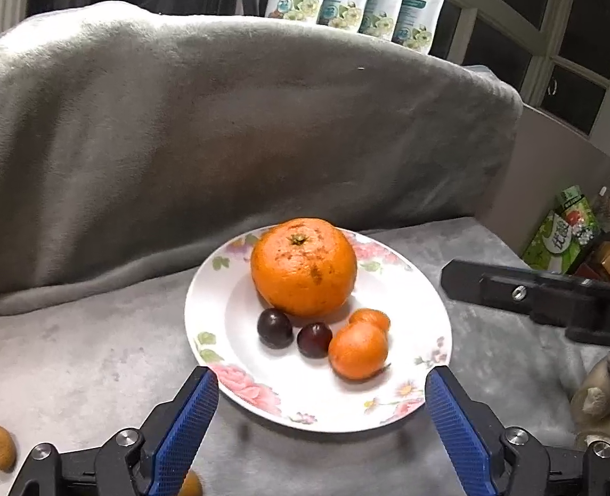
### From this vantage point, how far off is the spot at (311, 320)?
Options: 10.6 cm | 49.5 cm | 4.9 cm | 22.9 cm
22.9 cm

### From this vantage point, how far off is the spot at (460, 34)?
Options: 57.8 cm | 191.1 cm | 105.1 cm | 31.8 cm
105.1 cm

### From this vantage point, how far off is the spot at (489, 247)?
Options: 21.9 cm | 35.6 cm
35.6 cm

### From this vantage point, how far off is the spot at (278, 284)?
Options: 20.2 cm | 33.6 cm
20.2 cm

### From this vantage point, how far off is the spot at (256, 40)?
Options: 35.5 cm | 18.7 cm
18.7 cm

